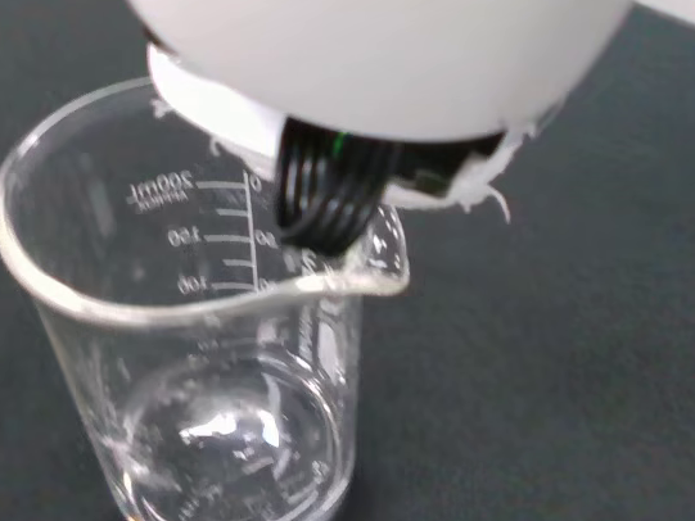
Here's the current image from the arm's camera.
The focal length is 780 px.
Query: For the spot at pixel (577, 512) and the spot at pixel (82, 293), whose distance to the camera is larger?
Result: spot at pixel (577, 512)
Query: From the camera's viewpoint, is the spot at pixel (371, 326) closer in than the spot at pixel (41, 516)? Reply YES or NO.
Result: NO
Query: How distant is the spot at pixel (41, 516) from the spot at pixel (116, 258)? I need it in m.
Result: 0.071
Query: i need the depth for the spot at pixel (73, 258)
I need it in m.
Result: 0.163
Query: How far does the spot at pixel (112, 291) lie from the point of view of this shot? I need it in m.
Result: 0.182
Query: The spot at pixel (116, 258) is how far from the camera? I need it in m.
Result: 0.179
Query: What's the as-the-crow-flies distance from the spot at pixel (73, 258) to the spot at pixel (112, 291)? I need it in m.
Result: 0.021
